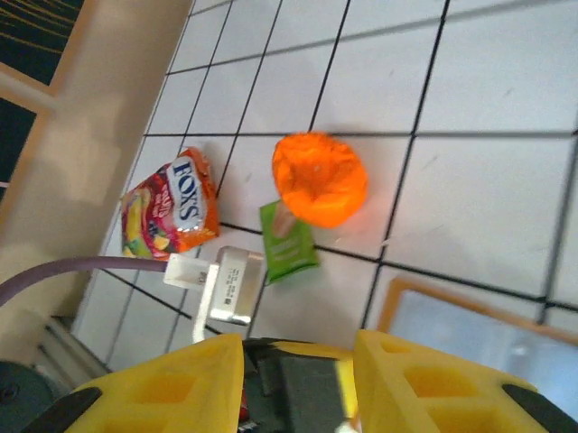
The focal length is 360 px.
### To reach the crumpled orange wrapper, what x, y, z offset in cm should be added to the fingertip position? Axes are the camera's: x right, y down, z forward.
(2.0, -6.4, 15.4)

